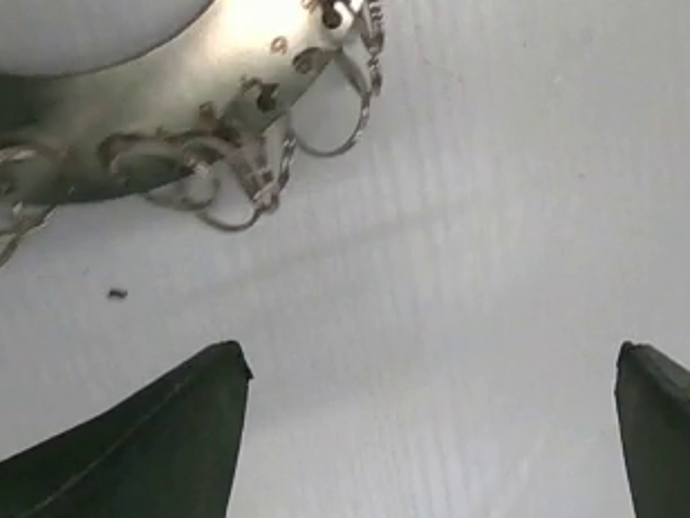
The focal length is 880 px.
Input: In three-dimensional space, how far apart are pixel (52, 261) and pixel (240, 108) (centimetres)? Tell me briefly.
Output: Best guess: 5.1 cm.
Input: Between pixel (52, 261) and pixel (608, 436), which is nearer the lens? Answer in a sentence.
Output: Pixel (52, 261) is nearer.
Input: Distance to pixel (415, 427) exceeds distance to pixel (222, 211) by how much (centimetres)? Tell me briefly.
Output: Approximately 3.3 cm.
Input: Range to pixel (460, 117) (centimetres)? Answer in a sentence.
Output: The depth is 20.3 cm.
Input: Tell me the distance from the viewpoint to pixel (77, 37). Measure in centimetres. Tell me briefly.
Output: Around 17.8 cm.
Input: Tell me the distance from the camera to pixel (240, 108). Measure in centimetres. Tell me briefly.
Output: Estimated at 19.0 cm.
